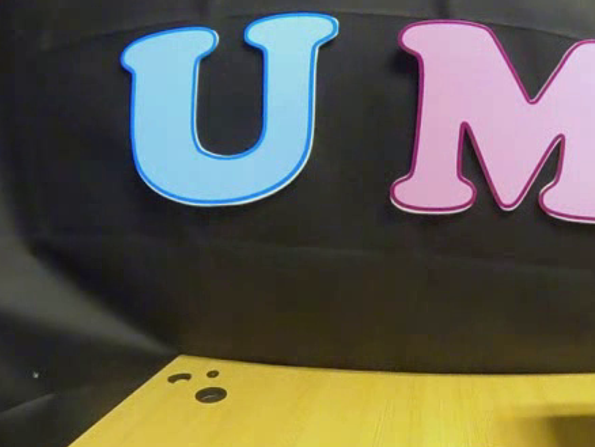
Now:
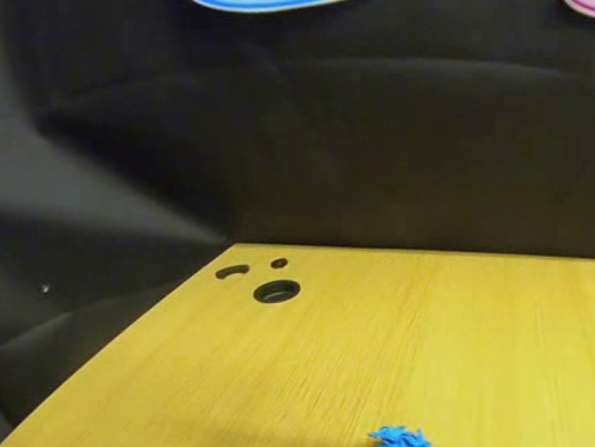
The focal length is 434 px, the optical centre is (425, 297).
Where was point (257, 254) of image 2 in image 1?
[196, 366]
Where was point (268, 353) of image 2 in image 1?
[206, 440]
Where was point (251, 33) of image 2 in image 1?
[187, 212]
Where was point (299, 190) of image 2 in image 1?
[223, 324]
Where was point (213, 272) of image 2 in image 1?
[166, 377]
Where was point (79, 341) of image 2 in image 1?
[62, 416]
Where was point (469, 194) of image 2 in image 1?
[335, 332]
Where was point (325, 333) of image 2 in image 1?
[246, 427]
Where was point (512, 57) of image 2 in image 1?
[358, 243]
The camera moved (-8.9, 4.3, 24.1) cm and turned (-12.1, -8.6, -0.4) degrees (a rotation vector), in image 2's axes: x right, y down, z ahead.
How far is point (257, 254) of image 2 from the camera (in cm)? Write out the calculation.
Same point in image 1: (196, 366)
Lens distortion: too large to triangulate
Depth by eye ≈ 55.6 cm
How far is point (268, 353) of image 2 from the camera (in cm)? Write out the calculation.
Same point in image 1: (206, 440)
Lens distortion: too large to triangulate
Depth by eye ≈ 36.3 cm
